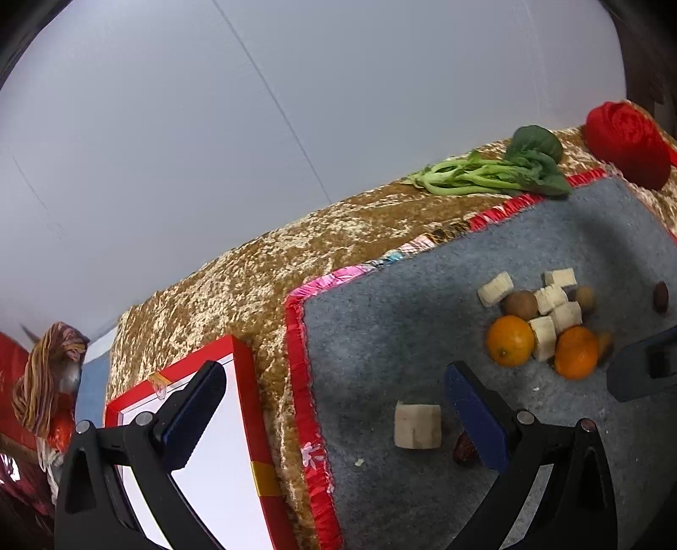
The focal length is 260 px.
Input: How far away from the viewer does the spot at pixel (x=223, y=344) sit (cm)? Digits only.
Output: 21.3
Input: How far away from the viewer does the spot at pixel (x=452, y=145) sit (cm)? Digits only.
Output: 28.1
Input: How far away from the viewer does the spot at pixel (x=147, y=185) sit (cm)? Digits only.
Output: 24.7
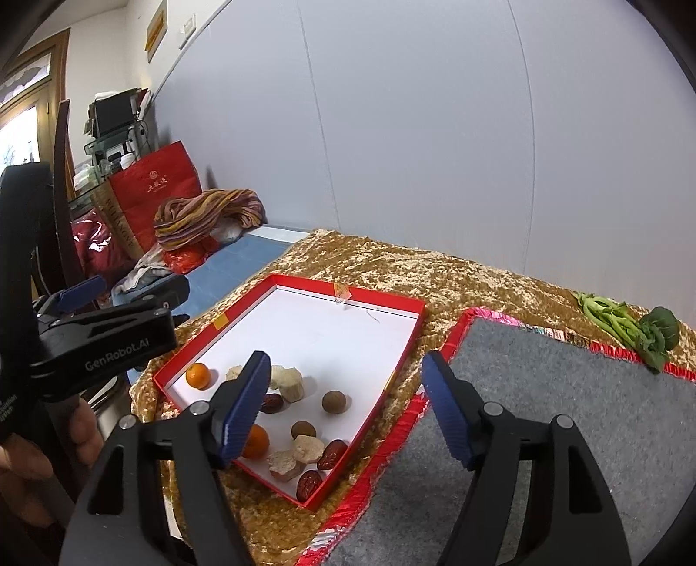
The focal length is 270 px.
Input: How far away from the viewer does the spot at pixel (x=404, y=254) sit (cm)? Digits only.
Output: 46.0
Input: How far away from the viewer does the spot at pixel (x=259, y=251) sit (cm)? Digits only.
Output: 59.7
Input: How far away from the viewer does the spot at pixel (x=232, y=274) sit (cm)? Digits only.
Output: 53.3
